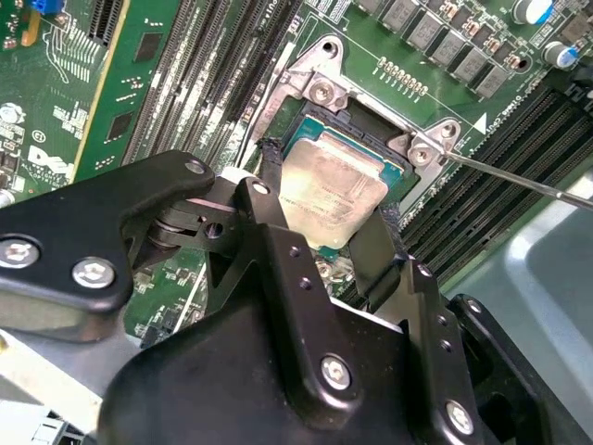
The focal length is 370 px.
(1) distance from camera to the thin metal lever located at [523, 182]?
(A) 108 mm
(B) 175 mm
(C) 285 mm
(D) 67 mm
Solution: (A) 108 mm
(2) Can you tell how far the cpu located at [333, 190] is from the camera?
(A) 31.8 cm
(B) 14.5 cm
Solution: (B) 14.5 cm
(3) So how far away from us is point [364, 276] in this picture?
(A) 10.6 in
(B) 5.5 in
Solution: (B) 5.5 in
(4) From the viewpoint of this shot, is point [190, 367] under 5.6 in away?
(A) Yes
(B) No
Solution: (A) Yes
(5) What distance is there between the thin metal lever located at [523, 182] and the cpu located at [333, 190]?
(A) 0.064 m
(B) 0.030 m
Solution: (A) 0.064 m
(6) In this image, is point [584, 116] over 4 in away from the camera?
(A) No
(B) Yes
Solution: (B) Yes
